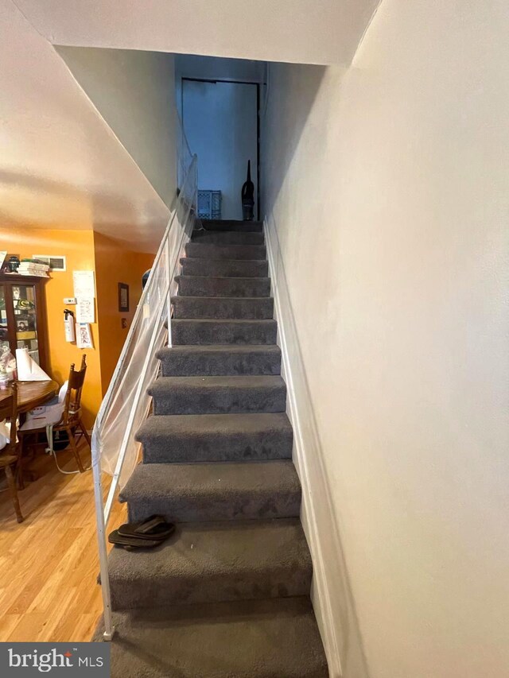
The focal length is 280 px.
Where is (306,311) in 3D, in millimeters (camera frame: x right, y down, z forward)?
(273, -146, 1470)

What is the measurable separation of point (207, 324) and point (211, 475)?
3.82ft

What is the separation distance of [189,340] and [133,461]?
0.96 meters

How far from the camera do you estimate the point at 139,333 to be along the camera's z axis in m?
1.76

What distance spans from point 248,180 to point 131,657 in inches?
191

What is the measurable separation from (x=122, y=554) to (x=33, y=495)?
1689mm

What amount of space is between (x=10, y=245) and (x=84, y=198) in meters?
1.75

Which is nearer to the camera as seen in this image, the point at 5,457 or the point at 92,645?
the point at 92,645

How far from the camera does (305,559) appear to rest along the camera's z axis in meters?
1.24

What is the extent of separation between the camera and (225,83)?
4.24 metres

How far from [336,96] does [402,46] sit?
1.58ft

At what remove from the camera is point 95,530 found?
76.8 inches

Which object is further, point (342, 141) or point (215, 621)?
point (215, 621)

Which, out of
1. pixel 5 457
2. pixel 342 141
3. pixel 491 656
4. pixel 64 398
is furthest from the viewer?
pixel 64 398

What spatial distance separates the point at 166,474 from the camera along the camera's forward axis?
4.90 feet

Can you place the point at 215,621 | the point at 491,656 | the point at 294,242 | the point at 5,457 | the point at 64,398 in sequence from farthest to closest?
the point at 64,398 > the point at 5,457 > the point at 294,242 > the point at 215,621 > the point at 491,656

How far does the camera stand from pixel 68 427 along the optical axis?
2756mm

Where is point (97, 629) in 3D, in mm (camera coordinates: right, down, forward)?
(-652, 1206, 1163)

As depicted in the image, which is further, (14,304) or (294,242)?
(14,304)

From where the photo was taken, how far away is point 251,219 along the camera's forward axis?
4.30 m

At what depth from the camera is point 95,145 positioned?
1.47m

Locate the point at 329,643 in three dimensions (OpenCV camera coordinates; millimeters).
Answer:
(283, 1146, 1054)

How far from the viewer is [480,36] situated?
17.1 inches
